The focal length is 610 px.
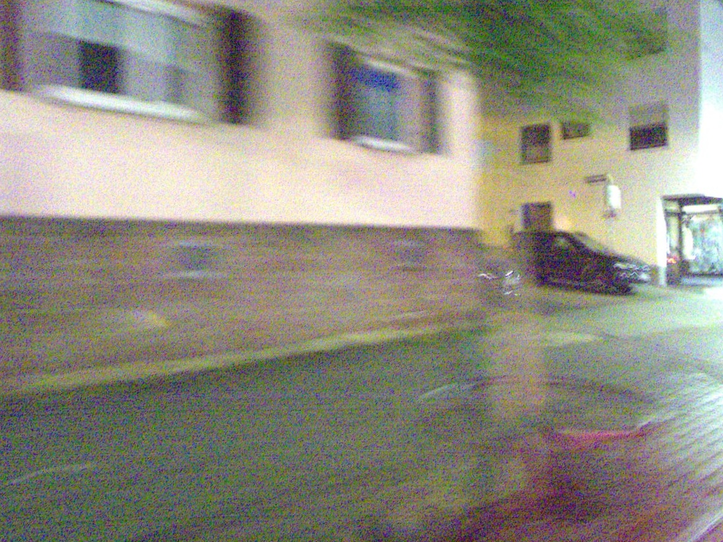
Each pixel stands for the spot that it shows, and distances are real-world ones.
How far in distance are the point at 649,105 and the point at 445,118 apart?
40.0ft

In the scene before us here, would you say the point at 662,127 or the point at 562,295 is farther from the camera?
the point at 662,127

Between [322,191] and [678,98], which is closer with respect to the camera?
[322,191]

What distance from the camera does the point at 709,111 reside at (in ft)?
58.5

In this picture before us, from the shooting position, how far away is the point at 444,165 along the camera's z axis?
9.67 m

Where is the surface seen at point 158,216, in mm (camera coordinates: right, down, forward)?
(-2156, -566, 6488)

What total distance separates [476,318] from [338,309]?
3038 millimetres

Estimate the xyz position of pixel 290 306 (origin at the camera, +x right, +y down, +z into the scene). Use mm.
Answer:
(-877, 422, 7586)

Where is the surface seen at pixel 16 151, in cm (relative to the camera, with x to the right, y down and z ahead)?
(-317, -106, 558)

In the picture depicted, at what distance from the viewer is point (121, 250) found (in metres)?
6.14

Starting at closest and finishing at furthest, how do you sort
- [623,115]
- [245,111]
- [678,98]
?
[245,111], [678,98], [623,115]

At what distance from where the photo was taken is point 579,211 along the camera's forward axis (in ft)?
67.6

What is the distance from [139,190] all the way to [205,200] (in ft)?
2.49

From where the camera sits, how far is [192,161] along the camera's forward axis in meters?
6.75

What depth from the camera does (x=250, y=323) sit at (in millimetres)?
7199

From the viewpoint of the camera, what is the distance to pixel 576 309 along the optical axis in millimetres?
12367

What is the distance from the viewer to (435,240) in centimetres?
935

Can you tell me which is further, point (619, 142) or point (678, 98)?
point (619, 142)

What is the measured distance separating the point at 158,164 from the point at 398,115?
407 cm

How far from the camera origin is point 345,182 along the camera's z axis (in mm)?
8262

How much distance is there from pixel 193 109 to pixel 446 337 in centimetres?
473

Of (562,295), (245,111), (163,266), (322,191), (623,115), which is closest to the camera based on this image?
(163,266)

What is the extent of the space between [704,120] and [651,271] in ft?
16.5
